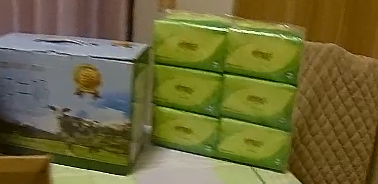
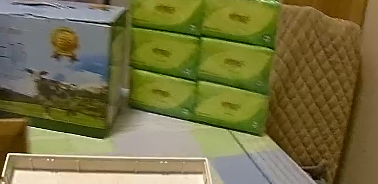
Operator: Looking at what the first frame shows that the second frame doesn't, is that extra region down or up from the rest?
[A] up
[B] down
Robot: A
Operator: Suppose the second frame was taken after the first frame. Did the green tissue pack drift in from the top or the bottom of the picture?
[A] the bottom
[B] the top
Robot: A
